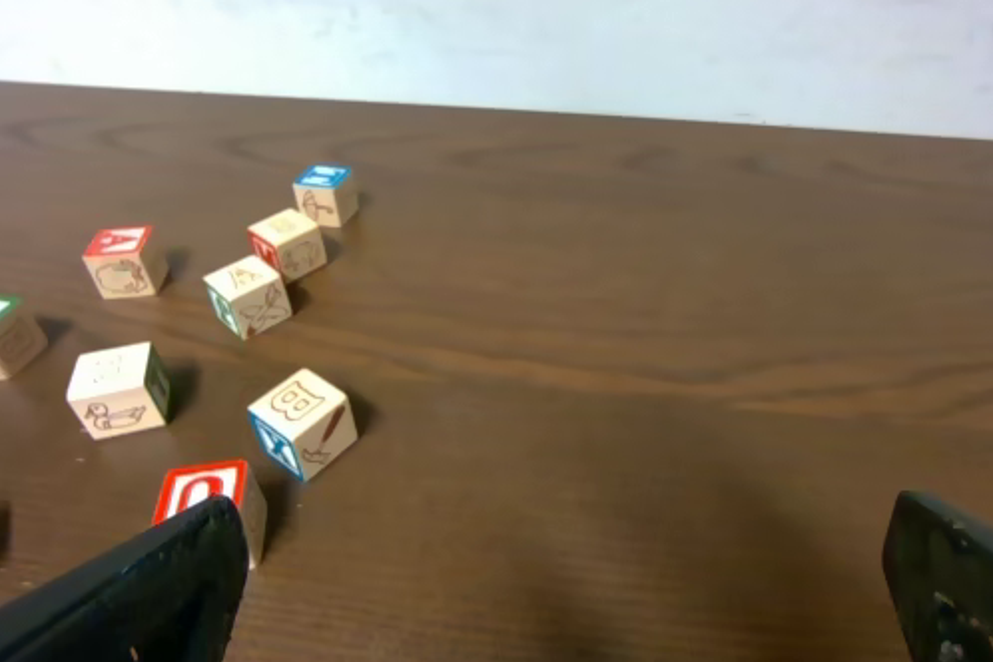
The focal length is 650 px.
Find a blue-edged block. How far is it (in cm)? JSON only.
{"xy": [302, 421], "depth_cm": 26.5}
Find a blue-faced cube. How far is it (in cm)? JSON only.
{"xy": [324, 196], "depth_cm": 41.4}
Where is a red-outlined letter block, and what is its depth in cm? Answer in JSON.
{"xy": [204, 479], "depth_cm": 24.3}
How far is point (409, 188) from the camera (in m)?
0.47
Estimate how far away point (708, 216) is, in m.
0.45
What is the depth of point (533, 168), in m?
0.50
